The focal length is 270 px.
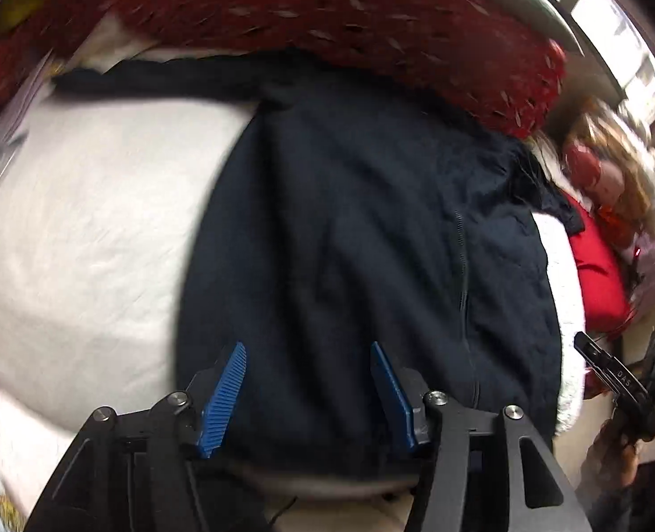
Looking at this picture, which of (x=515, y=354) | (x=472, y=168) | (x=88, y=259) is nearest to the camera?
(x=88, y=259)

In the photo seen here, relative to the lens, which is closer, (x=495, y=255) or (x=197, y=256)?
(x=197, y=256)

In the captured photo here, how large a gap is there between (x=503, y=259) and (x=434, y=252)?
12.3 cm

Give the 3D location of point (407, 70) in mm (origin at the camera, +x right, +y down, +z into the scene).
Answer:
(162, -384, 423)

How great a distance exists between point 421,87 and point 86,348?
2.147 feet

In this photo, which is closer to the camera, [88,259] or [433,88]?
[88,259]

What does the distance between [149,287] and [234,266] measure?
7.0cm

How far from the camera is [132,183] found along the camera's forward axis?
0.201 metres

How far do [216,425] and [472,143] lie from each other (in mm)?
476

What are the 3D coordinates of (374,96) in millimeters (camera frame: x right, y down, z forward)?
(76, -261, 362)

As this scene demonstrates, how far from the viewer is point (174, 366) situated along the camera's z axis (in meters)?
0.153

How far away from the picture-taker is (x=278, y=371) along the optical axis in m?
0.172

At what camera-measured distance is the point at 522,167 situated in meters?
0.352

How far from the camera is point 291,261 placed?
0.198 meters

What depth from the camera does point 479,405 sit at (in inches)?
8.26

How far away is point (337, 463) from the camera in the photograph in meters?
0.173

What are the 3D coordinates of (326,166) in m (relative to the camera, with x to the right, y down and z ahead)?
(0.000, -0.092, 0.244)

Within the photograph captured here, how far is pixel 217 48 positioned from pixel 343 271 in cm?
49.2

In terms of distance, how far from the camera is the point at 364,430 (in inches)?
6.87

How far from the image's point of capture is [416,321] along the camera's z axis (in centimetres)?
21.4

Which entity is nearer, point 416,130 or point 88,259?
point 88,259

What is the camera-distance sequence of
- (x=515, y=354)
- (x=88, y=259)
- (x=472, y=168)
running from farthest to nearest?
(x=472, y=168), (x=515, y=354), (x=88, y=259)

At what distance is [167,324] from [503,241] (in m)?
0.374
